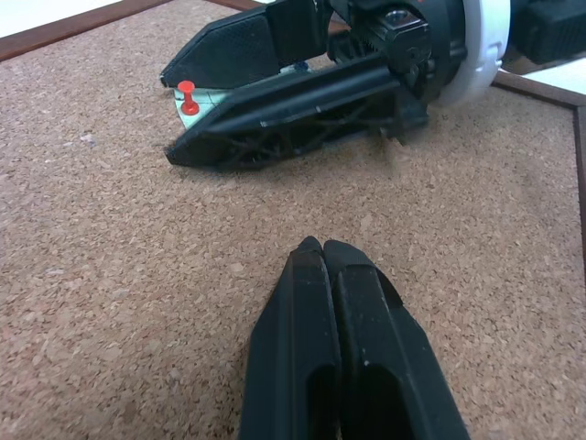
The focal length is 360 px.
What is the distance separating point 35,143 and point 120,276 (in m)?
0.072

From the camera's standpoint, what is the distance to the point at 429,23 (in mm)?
111

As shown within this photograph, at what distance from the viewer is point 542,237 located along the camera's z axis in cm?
12.3

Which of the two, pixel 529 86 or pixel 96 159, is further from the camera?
pixel 529 86

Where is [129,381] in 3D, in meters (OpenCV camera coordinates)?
(-0.037, 0.036, 0.080)

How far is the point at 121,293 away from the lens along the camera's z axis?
0.307ft

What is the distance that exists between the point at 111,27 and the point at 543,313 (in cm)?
24.5

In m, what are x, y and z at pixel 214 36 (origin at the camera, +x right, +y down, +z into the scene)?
(-0.032, -0.077, 0.148)

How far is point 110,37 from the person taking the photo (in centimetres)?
19.5

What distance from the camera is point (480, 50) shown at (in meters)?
0.113

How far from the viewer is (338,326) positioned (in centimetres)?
6.7

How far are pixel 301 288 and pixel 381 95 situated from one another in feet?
0.233

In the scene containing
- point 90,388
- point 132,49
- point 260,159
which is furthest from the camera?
point 132,49

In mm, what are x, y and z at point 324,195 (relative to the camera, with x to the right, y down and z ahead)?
(11, -9, 127)

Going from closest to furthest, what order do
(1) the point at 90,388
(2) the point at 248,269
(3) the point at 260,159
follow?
(1) the point at 90,388 → (2) the point at 248,269 → (3) the point at 260,159

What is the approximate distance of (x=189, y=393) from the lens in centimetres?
8.0

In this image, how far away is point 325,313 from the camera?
0.068 metres

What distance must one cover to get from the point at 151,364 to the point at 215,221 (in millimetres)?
46

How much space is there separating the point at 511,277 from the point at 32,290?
0.136m

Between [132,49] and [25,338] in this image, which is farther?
[132,49]

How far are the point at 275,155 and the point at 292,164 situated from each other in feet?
0.054

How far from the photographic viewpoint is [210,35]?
0.148 meters

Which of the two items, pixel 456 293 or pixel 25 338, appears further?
pixel 456 293
